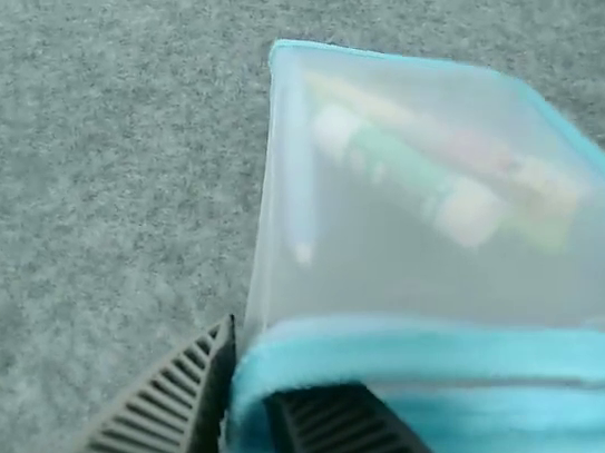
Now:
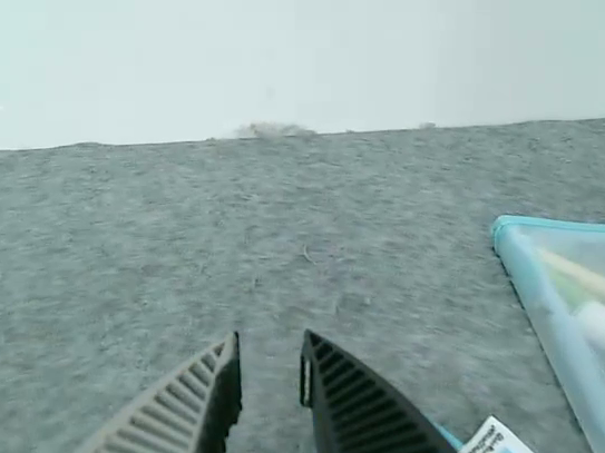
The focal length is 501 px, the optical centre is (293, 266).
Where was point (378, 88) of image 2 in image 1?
out of view
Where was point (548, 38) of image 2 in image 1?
out of view
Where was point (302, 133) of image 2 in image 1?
out of view
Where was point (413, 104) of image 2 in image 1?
out of view
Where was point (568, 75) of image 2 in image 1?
out of view
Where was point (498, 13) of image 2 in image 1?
out of view
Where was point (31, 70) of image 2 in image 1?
out of view
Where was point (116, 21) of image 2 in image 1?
out of view
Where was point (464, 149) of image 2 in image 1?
out of view
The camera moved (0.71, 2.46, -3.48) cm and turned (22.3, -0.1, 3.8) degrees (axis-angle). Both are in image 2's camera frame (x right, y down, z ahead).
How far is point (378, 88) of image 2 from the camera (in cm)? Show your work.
In image 1: out of view, so can't triangulate
Depth by eye ≈ 45.4 cm
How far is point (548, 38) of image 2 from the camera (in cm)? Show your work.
In image 1: out of view, so can't triangulate
Depth by eye ≈ 44.8 cm
